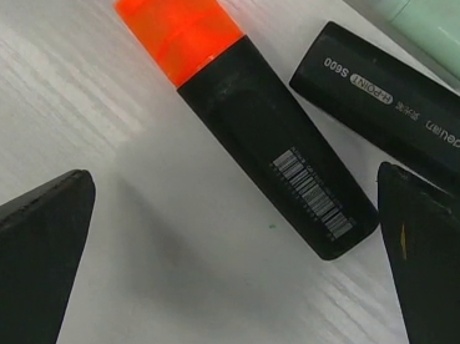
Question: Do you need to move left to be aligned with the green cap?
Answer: Nope.

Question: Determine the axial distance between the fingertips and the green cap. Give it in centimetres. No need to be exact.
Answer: Depth-wise, along the approach, the green cap lies in front of the fingers by 3 cm.

